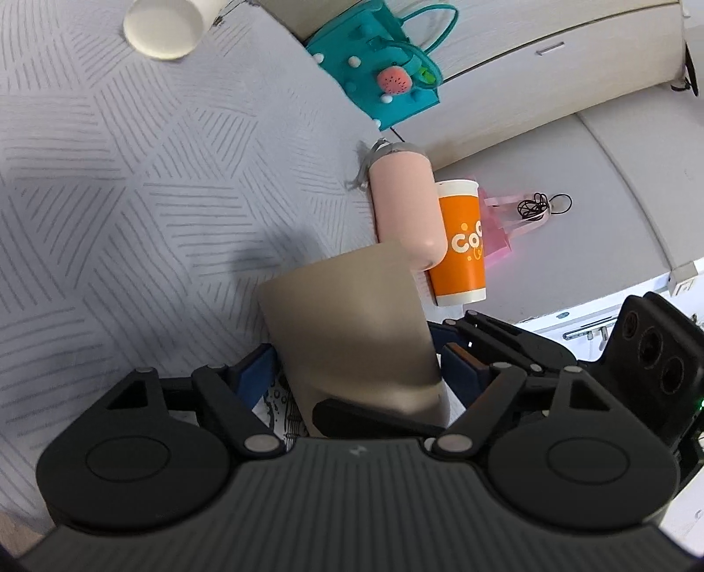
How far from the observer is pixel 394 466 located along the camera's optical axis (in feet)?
0.175

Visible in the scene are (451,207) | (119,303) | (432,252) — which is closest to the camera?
(119,303)

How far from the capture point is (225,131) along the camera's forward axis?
0.170 m

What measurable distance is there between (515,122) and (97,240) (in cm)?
118.9

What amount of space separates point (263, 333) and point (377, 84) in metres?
0.654

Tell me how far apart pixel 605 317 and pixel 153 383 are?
1.036m

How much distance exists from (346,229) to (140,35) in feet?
0.656

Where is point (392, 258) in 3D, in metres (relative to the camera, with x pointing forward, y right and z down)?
(0.129, 0.014, -0.005)

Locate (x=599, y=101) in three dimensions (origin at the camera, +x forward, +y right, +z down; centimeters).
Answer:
(80.2, 86.2, -60.1)

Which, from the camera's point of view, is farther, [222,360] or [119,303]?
[222,360]

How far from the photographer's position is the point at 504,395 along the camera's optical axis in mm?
78

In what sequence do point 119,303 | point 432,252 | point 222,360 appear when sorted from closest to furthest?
1. point 119,303
2. point 222,360
3. point 432,252

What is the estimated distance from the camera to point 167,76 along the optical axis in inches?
5.49

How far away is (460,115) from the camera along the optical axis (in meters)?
0.940

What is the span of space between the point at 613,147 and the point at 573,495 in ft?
3.839

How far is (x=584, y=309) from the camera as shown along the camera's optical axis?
0.718 metres

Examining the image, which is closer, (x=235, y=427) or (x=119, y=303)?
(x=235, y=427)

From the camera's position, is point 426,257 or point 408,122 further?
point 408,122

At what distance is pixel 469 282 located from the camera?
0.342m

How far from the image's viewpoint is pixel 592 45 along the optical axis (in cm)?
61.1

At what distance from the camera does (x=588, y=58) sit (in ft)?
2.162

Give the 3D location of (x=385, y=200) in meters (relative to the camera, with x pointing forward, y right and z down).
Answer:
(0.283, 0.026, -0.062)

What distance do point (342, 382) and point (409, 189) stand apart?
7.78 inches
